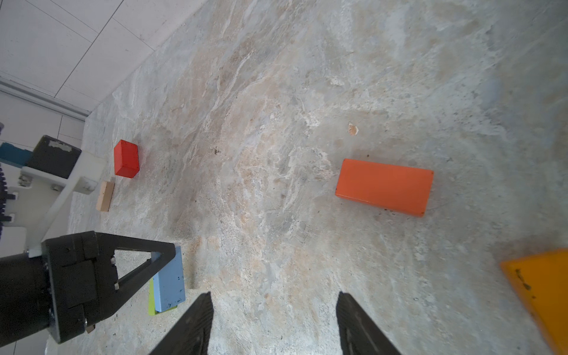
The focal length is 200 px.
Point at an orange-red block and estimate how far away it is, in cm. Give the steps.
Location: (127, 166)
Endpoints: (125, 141), (127, 177)
Size in the image = sqrt((127 - 125)**2 + (177 - 141)**2) = 36 px
Real size ~ 6.6 cm
Distance = focal length * real size / size in the image = 200 * 6.6 / 36 = 36.7 cm
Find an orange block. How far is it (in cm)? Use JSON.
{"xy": [393, 188], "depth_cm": 14.2}
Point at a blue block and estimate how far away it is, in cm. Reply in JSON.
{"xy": [168, 284], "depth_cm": 22.6}
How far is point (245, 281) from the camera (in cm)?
21.4
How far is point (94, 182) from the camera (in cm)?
18.3
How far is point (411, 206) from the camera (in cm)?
13.4
